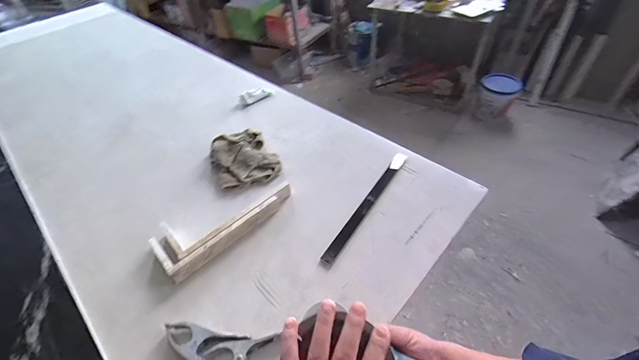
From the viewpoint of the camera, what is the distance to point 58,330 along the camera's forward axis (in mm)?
605

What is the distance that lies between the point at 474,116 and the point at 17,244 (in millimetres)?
2827

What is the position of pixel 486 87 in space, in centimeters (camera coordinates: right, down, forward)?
(129.9, -71.7, 236.0)

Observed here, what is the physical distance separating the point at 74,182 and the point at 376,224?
2.805ft

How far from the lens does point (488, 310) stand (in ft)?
4.684

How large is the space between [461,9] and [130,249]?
2.546m

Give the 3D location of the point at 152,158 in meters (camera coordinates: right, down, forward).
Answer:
(-0.521, -0.067, 0.949)

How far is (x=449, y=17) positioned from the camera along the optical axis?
6.435ft

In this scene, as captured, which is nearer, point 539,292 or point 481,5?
point 539,292

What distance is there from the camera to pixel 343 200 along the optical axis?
80.0cm

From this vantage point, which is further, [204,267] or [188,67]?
[188,67]

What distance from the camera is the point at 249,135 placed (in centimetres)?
94.9

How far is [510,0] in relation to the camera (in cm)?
210.4

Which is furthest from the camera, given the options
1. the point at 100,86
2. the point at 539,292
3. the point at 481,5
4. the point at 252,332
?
the point at 481,5

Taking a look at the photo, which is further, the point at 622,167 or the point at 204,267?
the point at 622,167

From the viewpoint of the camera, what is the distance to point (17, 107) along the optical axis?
1210mm

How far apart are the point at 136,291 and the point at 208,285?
14.9cm

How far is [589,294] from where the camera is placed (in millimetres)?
1461

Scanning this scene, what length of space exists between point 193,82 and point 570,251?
205.4cm

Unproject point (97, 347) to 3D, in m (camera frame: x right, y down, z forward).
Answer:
(-0.424, 0.320, 0.580)

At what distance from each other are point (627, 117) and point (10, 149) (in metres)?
3.185

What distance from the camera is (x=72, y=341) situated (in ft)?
1.934

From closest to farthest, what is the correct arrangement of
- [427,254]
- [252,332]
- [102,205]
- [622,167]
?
1. [252,332]
2. [427,254]
3. [102,205]
4. [622,167]
